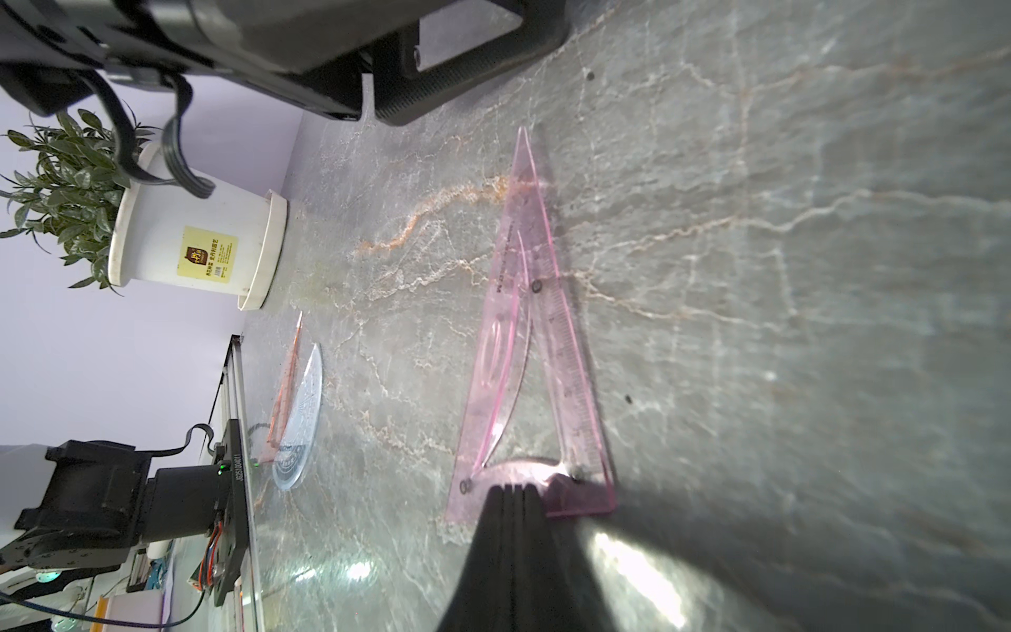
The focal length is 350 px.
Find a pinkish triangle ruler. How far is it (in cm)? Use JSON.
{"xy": [542, 339], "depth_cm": 11.2}
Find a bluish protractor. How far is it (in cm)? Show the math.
Pixel: (304, 415)
Edges: (281, 489), (322, 364)
Span in the image = √((322 − 281)² + (489 − 364)²) = 132 px
Physical span ≈ 9.7 cm
Distance from the camera = focal length × physical span / span in the image = 350 × 9.7 / 132 = 25.7 cm
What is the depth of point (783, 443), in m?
0.066
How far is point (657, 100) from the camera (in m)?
0.099
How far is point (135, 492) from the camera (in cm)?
32.9
